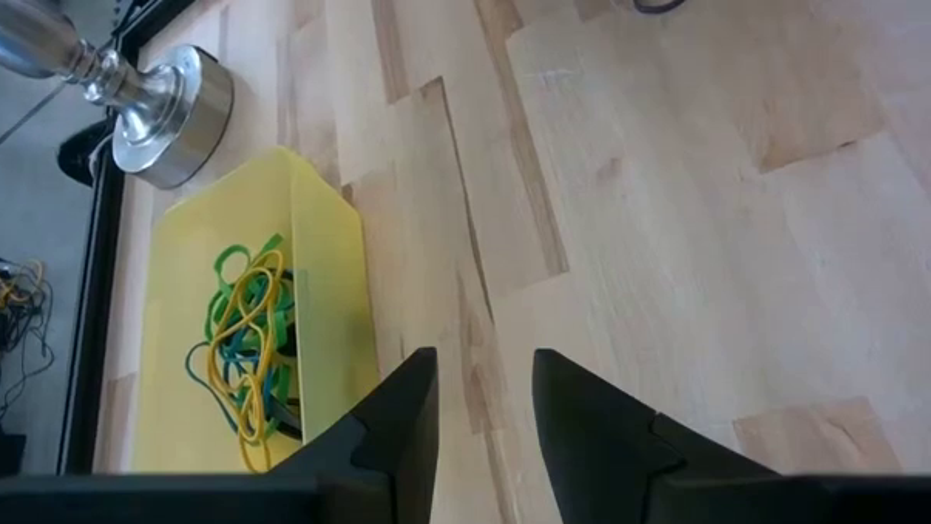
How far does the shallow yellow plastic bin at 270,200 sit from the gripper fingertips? 24.1 centimeters
